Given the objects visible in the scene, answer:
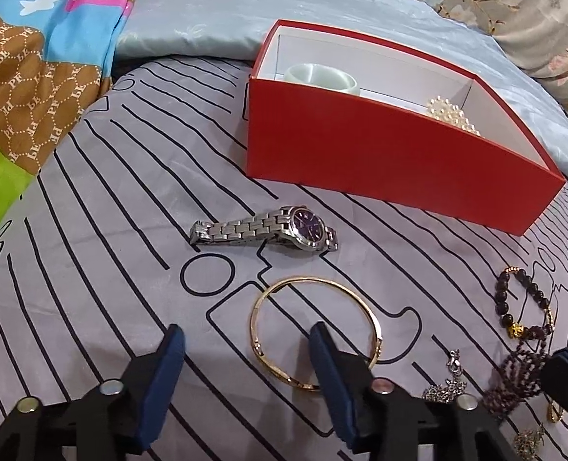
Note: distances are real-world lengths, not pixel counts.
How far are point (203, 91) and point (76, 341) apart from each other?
8.99 inches

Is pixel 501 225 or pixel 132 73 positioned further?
pixel 132 73

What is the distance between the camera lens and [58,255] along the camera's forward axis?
4.97 inches

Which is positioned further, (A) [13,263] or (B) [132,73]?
(B) [132,73]

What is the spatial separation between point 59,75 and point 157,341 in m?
0.33

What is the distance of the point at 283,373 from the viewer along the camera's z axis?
0.372 ft

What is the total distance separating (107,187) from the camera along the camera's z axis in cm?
16.1

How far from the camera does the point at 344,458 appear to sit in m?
0.10

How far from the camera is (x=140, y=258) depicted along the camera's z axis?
0.14 metres

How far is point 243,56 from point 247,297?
27.2 cm

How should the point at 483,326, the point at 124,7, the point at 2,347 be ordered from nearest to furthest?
the point at 2,347
the point at 483,326
the point at 124,7

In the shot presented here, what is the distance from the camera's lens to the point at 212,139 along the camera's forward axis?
0.659 ft

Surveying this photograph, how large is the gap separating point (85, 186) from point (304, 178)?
0.451 ft

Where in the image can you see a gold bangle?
(313, 279)

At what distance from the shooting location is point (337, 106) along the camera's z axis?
0.459ft

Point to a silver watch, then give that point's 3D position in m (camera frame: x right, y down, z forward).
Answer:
[269,231], at (-0.007, 0.001, 0.146)

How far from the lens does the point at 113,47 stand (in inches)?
10.38

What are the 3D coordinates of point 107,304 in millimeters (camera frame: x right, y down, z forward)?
(-81, 33, 118)

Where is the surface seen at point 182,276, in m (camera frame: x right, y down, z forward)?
(-0.048, 0.022, 0.135)
